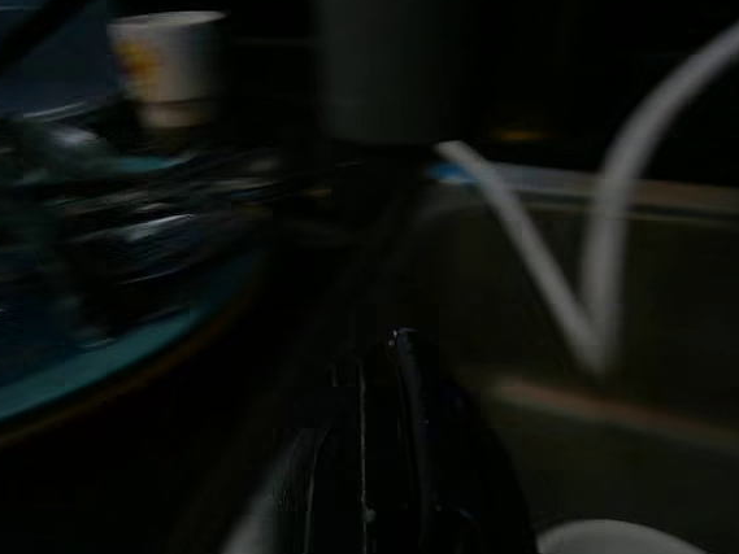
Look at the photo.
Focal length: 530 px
Is pixel (174, 173) located more distant from the camera compared to pixel (331, 16)?
Nope
What's the camera depth reading for pixel (357, 227)? In cm, please.
The range from the camera to pixel (357, 227) is 29.6 centimetres.
Calculate the distance from pixel (174, 173) to pixel (346, 318). In cm, please.
From pixel (174, 173) to pixel (346, 318) it is 10.8 centimetres.
